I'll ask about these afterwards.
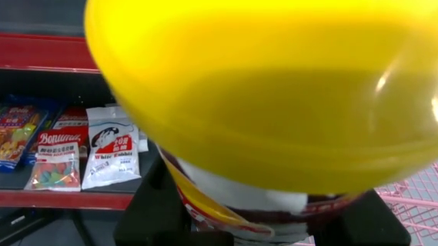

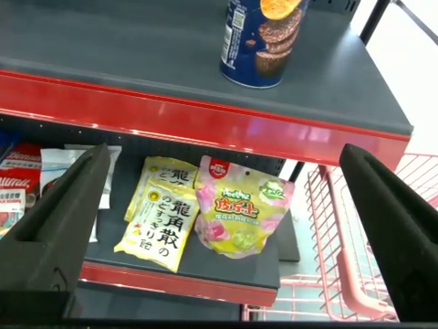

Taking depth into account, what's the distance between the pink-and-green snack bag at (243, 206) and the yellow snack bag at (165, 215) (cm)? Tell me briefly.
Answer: Around 18.0cm, point to point.
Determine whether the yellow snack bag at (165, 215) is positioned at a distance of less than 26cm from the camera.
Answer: no
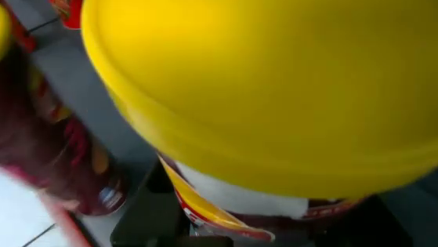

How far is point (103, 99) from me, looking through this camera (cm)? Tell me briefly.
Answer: Somewhere near 36.7cm.
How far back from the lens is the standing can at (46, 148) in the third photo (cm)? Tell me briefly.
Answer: Looks like 15.9cm.
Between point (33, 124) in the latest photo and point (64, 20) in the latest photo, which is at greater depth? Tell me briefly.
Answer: Point (64, 20) in the latest photo, by depth.
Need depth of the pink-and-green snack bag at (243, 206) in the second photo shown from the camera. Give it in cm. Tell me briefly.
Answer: About 54.0cm from the camera.
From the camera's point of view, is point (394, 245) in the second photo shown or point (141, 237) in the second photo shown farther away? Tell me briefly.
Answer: Point (141, 237) in the second photo shown, by depth.
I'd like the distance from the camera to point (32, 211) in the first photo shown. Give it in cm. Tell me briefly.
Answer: About 92.1cm.
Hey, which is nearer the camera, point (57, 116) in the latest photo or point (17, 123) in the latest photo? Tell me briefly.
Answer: Point (17, 123) in the latest photo sits closer.
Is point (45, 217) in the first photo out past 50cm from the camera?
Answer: yes
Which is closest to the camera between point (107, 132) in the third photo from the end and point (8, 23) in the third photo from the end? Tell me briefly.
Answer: Point (8, 23) in the third photo from the end, it seems.
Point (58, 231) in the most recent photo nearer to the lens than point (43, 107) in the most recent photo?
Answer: no
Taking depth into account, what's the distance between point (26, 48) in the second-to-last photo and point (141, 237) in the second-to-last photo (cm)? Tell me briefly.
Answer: About 39.9cm, straight-line.
